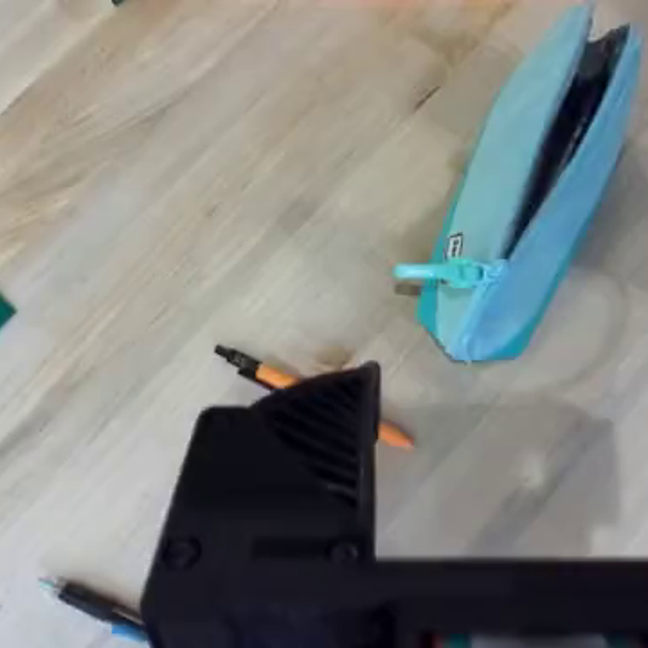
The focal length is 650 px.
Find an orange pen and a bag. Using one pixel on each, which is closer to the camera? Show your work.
Orange pen: at (254, 369), depth ≈ 43.3 cm
Bag: at (551, 141), depth ≈ 38.1 cm
Comparison: 38.1 < 43.3
Closer: bag
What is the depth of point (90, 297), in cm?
45.1
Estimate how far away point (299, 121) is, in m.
0.47
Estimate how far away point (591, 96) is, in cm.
38.9
